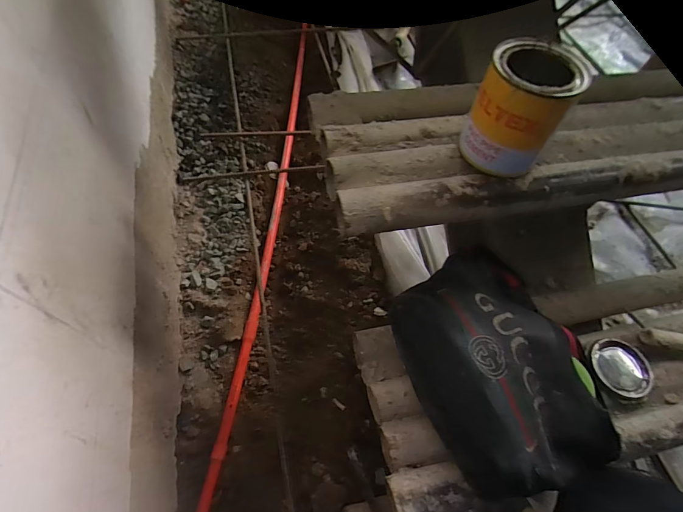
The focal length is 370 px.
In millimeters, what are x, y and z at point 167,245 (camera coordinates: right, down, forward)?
(-360, -22, 767)

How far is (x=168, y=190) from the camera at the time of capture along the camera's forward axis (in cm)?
85.7

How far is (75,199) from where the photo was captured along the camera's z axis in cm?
43.9

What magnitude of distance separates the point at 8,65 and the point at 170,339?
0.467m

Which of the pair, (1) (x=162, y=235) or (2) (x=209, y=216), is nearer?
(1) (x=162, y=235)

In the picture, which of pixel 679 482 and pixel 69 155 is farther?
pixel 679 482

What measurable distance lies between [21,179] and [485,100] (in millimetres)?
439

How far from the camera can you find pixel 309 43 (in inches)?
50.65

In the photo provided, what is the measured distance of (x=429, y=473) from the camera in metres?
0.385

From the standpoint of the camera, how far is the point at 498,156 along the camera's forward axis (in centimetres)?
36.3

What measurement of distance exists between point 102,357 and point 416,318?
0.365 metres

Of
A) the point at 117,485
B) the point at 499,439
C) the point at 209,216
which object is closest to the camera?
the point at 499,439

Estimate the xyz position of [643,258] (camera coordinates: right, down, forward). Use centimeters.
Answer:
(68.8, 0.6, 84.8)

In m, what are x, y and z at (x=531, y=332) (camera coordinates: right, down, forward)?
(0.196, 0.079, 0.385)

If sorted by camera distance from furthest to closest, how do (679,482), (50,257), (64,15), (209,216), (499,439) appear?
(209,216) → (679,482) → (64,15) → (50,257) → (499,439)

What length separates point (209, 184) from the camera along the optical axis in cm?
95.9

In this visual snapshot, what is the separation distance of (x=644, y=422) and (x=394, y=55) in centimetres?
115.6

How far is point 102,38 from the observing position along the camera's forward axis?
0.620 metres

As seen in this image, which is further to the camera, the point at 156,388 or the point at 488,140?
the point at 156,388

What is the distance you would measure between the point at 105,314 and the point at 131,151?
0.334 meters

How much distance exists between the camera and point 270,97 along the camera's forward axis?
44.65 inches

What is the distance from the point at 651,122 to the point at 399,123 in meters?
0.321

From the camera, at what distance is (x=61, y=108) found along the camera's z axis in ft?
1.445
